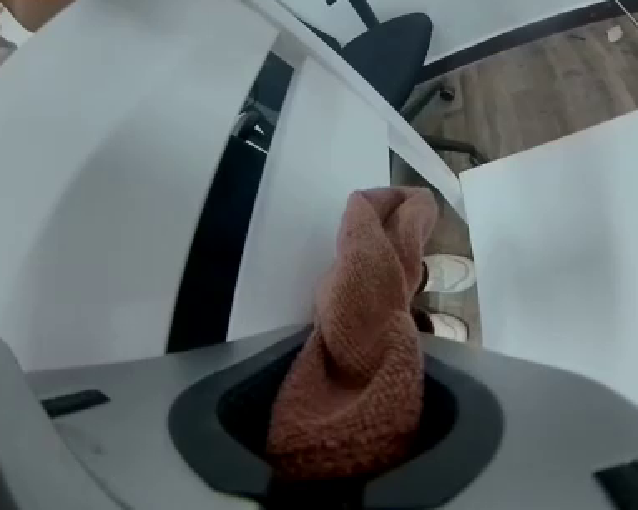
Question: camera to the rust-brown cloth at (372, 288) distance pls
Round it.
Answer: It's about 0.09 m away.

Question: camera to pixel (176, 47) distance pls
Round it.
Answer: It's about 0.09 m away.

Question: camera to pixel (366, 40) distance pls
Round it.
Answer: It's about 0.63 m away.

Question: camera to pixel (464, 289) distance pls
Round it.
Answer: It's about 0.70 m away.

